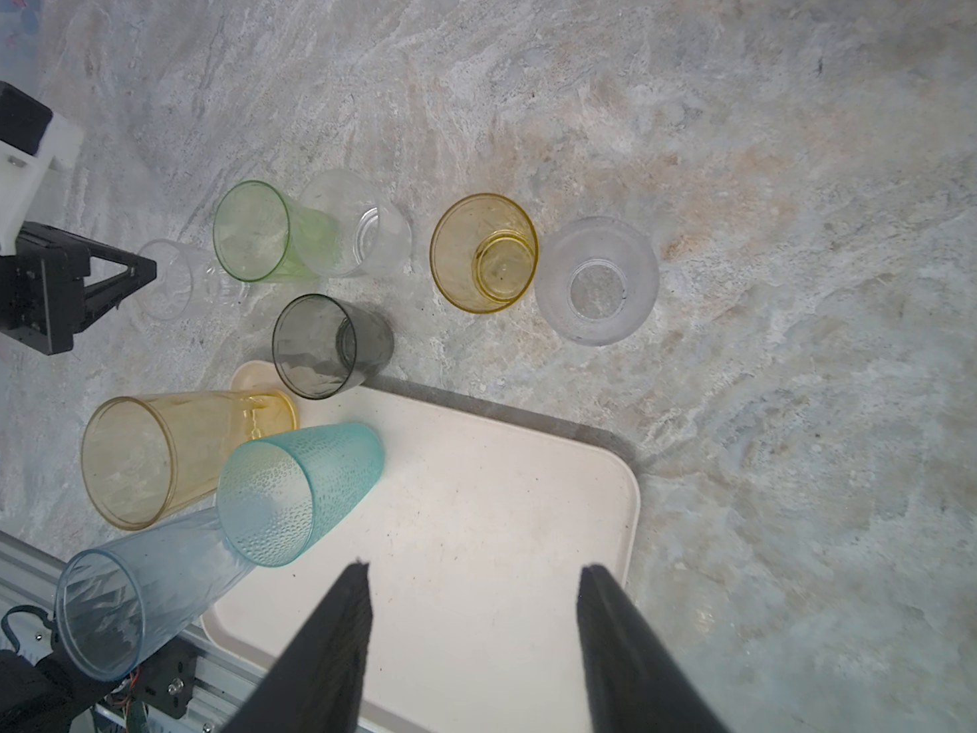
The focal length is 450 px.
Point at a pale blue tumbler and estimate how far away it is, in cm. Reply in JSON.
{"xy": [298, 477], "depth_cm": 29.3}
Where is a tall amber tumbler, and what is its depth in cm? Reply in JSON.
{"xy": [160, 443], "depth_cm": 29.7}
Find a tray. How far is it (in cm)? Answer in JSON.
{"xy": [497, 505], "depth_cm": 37.5}
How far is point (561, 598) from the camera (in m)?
0.36
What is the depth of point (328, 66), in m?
0.43
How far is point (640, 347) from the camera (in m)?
0.35
